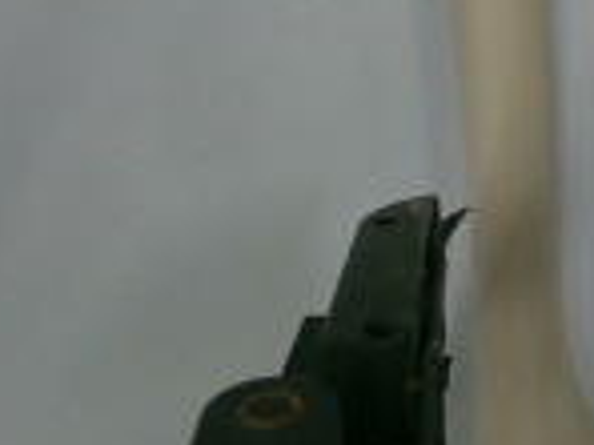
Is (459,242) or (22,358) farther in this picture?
(22,358)

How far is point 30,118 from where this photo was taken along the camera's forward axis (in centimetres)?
14.7

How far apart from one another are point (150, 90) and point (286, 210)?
0.028 metres

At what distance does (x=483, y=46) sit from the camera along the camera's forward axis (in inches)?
5.03

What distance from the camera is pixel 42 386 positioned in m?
0.150

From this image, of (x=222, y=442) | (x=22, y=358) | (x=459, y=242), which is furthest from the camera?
(x=22, y=358)

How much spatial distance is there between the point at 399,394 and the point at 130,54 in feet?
0.290

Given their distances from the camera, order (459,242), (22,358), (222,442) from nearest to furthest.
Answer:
(222,442) → (459,242) → (22,358)

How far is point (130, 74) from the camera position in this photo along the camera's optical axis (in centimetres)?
14.4

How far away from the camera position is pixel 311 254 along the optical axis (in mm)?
140

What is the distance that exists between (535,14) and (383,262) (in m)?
0.059

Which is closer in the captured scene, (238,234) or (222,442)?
(222,442)

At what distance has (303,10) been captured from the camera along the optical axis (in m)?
0.138

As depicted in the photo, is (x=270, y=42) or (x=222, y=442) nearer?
(x=222, y=442)

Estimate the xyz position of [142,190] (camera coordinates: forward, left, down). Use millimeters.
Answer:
(145, 23, -5)

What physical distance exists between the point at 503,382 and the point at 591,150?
1.56 inches

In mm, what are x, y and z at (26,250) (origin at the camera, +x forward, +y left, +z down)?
(149, 41, 4)

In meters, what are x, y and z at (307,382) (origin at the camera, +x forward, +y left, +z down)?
(0.074, -0.001, 0.013)

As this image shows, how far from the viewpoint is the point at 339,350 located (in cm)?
7.5

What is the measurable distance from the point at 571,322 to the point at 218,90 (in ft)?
0.215

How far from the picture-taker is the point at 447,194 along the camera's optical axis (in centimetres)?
13.0

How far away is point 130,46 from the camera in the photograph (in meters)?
0.143
